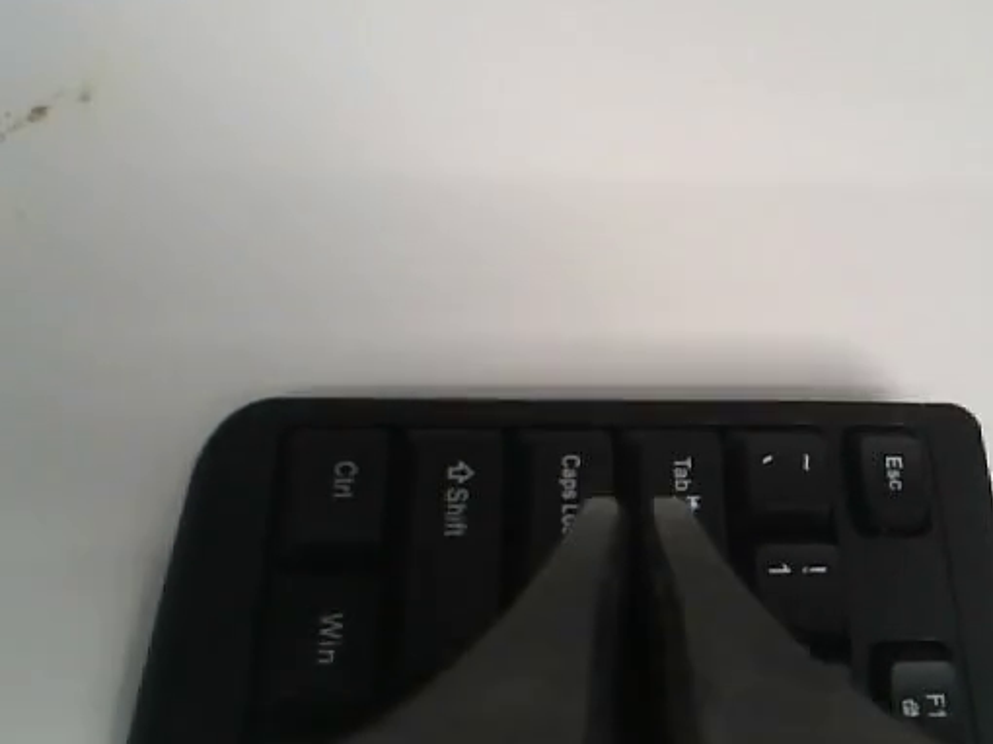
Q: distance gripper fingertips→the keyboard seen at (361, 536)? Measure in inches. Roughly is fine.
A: Distance from the claw tips to the keyboard is estimated at 2 inches.
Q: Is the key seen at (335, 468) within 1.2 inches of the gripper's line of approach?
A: Nope.
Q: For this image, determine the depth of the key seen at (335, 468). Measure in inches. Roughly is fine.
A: Relative to the camera, the key seen at (335, 468) sits at a depth of 6 inches.
